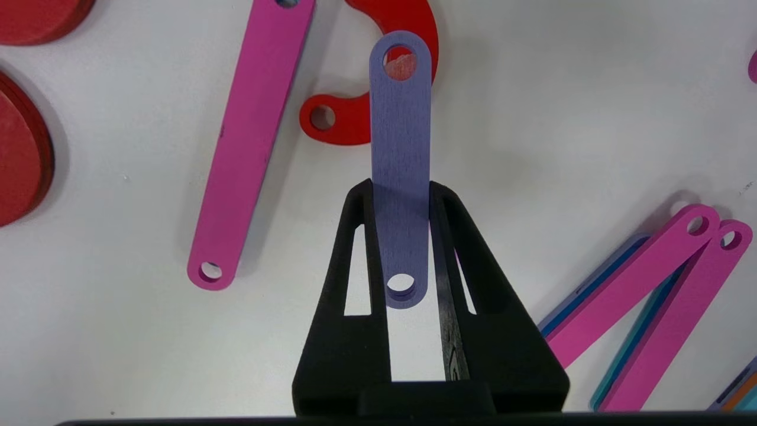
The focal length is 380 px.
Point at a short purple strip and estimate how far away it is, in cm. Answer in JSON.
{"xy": [400, 148], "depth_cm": 11.8}
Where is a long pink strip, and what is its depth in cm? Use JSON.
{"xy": [249, 136], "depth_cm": 14.6}
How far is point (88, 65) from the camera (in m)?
0.14
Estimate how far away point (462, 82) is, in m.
0.15
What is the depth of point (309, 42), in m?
0.14
